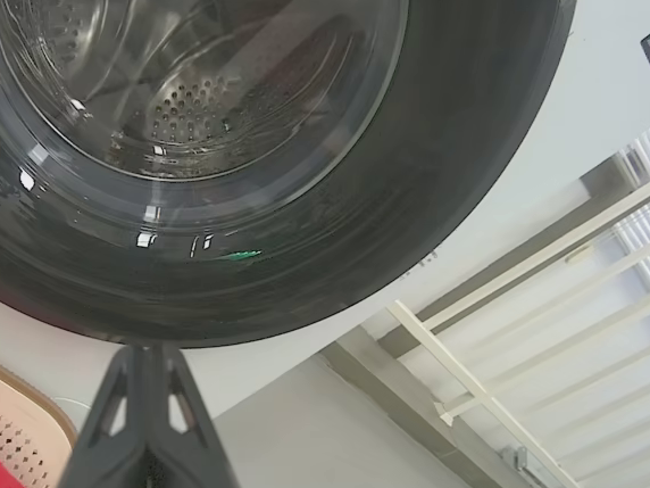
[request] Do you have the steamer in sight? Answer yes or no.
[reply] No
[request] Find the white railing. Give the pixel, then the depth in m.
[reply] (632, 377), 2.121 meters
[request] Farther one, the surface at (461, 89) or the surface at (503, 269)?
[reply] surface at (503, 269)
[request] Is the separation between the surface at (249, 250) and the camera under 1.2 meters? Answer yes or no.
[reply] Yes
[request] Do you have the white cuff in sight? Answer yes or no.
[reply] No
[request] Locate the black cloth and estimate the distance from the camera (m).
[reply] Not found
